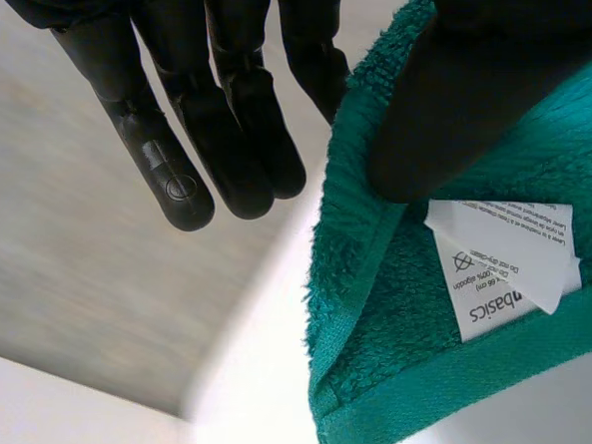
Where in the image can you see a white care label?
(502, 269)

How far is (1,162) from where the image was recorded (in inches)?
19.36

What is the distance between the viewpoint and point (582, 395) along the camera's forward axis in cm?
19.4

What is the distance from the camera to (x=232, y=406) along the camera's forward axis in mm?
512

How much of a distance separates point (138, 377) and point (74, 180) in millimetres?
307

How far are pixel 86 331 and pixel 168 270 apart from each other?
14.2 centimetres

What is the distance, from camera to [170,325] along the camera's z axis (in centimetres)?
59.4

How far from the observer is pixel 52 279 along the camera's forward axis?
1.747 feet

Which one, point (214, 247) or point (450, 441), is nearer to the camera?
point (450, 441)

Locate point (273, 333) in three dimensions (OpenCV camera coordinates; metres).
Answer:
(-0.030, 0.147, 0.515)

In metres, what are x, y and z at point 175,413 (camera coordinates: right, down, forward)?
(-0.190, 0.302, 0.612)

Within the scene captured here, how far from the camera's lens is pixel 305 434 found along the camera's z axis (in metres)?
0.358

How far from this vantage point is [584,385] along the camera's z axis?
19.5 centimetres

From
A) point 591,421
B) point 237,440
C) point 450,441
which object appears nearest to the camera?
point 591,421

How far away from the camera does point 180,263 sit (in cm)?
58.4

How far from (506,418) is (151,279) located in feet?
1.600

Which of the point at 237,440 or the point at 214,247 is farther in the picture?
the point at 214,247

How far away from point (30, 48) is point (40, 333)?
1.239ft
